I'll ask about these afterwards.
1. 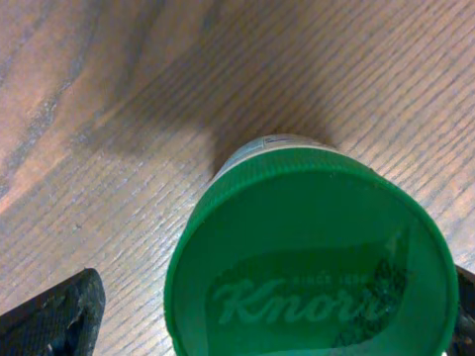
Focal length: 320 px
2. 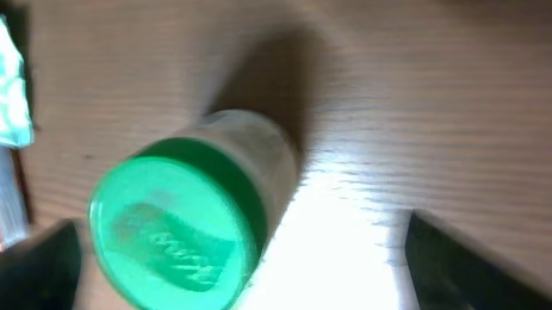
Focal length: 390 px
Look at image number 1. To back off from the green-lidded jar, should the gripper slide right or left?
left

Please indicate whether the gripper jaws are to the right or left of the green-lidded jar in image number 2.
right

